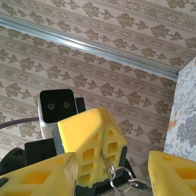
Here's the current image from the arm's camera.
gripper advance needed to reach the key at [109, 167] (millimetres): 20
